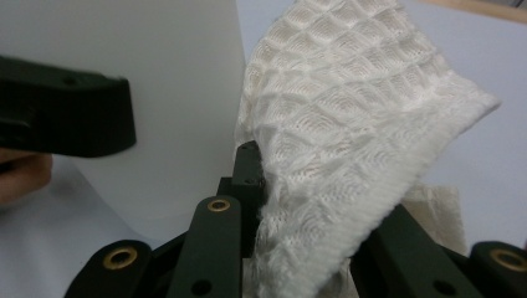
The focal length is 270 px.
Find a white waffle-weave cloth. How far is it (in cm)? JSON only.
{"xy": [348, 124], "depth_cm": 8.0}
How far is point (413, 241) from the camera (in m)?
0.061
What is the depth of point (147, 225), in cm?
16.3
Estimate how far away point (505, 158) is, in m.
0.177
